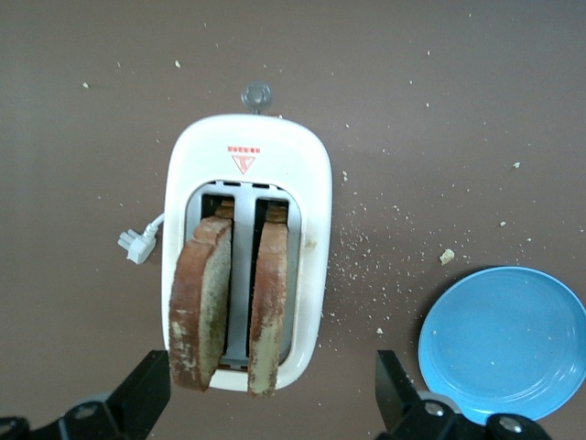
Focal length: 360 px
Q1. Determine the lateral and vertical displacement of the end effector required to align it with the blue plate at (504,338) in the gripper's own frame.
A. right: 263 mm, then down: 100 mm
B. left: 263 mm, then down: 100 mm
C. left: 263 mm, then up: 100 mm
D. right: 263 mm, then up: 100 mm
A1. A

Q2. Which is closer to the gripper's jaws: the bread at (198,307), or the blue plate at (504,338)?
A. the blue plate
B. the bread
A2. B

